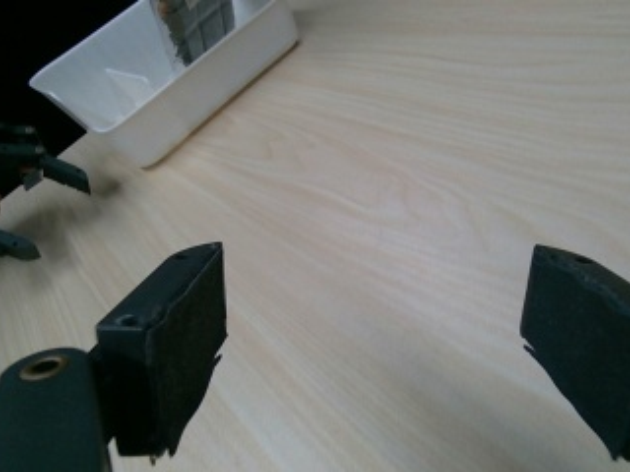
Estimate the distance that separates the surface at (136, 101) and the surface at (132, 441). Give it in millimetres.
~462 millimetres
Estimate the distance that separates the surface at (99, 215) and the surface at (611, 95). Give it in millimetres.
~391 millimetres
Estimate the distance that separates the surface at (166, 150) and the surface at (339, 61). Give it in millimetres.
~174 millimetres
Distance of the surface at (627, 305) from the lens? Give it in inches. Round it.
The depth is 3 inches.
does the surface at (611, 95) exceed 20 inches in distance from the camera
No
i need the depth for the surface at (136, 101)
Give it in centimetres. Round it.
Around 46 centimetres.
